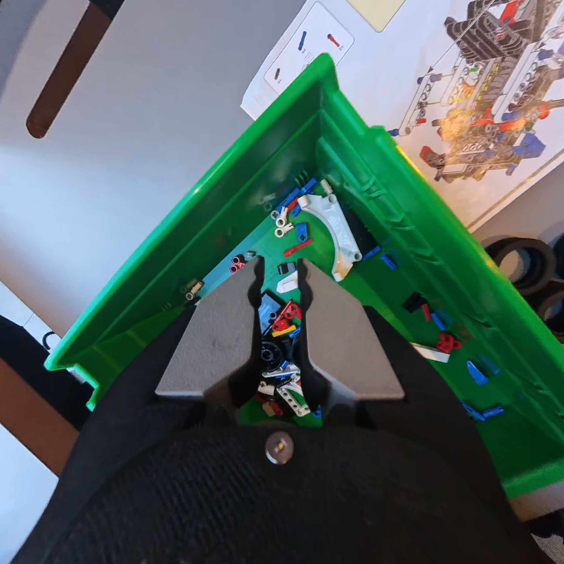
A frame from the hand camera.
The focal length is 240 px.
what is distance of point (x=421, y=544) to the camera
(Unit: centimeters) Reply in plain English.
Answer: Measured from the camera, point (x=421, y=544) is 3.8 cm away.
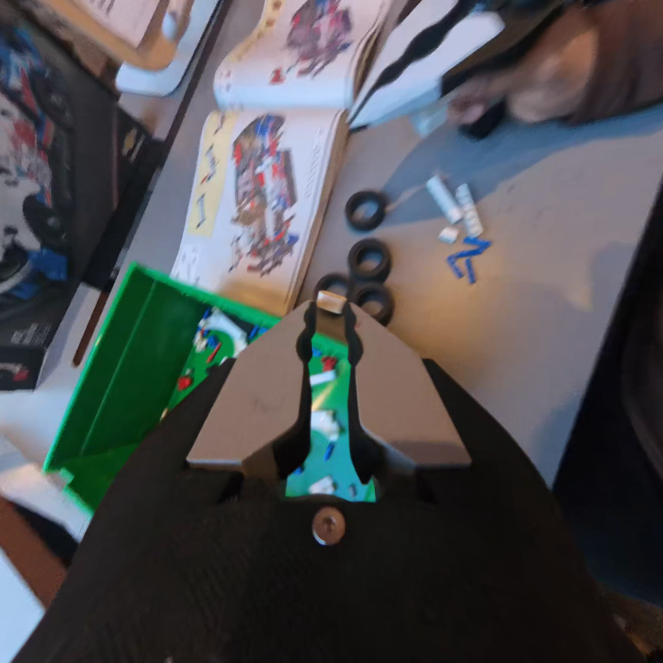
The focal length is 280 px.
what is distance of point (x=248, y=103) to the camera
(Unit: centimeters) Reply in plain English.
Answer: Measured from the camera, point (x=248, y=103) is 35.9 cm away.
